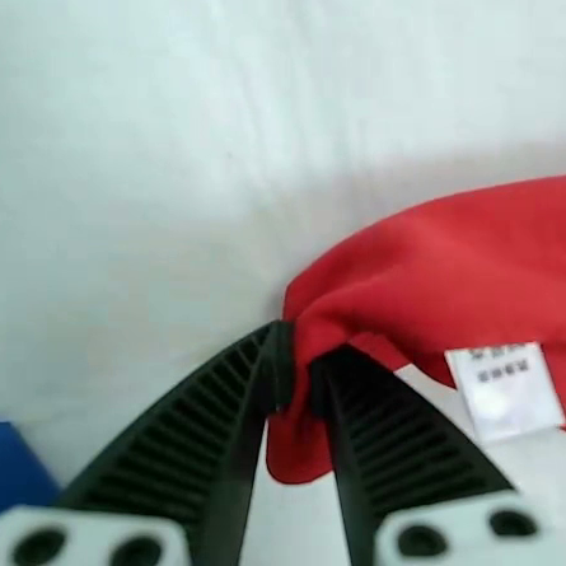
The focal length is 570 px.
In an upside-down mirrored copy of this picture, flipped only top to bottom, which half holds the small white tag at (x=505, y=387): right or left?
right

If the small white tag at (x=505, y=387) were pushed a little toward the right edge of the frame, would it get farther from the centre?
yes

